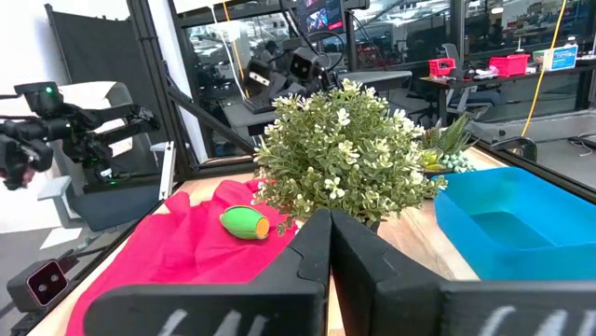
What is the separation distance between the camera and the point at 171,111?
720 millimetres

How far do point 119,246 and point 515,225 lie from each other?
58.7 cm

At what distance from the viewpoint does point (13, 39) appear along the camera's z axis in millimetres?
1903

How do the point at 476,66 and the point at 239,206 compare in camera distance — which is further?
the point at 476,66

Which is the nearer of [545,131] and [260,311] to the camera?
[260,311]

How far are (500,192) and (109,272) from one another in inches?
22.00

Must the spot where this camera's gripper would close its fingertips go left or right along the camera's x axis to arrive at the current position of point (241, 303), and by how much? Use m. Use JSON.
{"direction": "left", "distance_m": 0.018}

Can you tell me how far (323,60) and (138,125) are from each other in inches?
19.99

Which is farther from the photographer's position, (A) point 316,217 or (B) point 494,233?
(B) point 494,233

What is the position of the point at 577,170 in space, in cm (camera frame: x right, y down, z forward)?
(213.8, 0.9, 234.1)

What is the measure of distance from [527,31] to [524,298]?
12.112 ft

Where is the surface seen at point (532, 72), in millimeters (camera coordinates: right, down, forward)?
(1822, -773, 2394)

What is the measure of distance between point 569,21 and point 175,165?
3.667 meters

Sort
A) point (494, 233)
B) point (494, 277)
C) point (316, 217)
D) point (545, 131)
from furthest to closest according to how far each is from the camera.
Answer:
point (545, 131) → point (494, 233) → point (494, 277) → point (316, 217)

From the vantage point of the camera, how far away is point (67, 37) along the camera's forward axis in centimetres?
220.3

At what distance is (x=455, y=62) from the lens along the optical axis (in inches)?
103.19

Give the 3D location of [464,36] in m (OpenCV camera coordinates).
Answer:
(1.447, -1.195, 2.715)

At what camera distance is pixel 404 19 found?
3.127m

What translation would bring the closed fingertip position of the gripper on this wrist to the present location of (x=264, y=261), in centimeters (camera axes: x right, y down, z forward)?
(-6.1, 10.1, 28.1)

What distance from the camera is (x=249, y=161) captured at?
77.8 centimetres

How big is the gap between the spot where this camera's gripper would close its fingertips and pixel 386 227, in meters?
0.348

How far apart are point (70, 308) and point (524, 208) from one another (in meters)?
0.597

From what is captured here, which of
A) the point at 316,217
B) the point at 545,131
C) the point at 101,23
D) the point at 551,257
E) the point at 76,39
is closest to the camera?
the point at 316,217

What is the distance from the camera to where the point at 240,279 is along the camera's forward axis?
36.3 cm

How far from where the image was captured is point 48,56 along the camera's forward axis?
2133 mm

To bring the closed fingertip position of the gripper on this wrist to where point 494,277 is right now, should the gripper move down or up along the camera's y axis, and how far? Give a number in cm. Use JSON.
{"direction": "down", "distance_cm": 8.9}

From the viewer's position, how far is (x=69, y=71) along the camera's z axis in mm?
2204
